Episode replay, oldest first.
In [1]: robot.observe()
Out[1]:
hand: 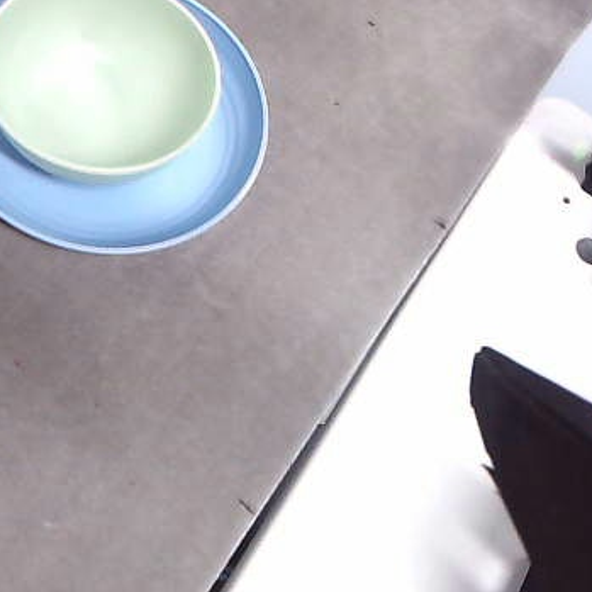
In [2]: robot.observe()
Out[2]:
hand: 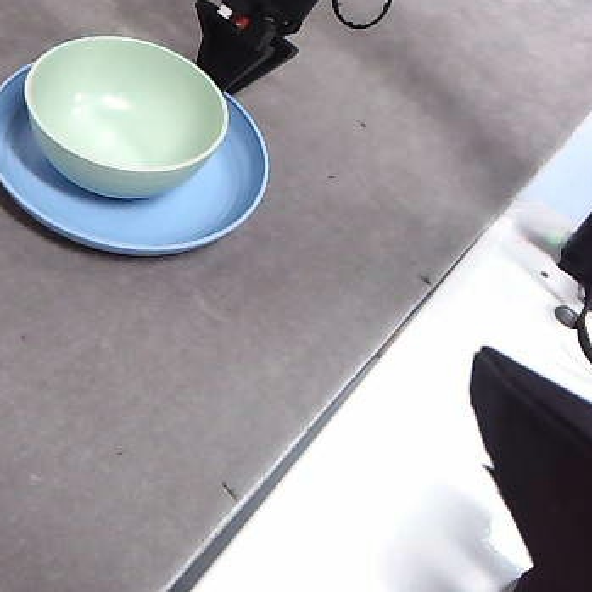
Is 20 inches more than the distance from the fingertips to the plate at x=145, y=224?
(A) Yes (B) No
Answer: (A) Yes
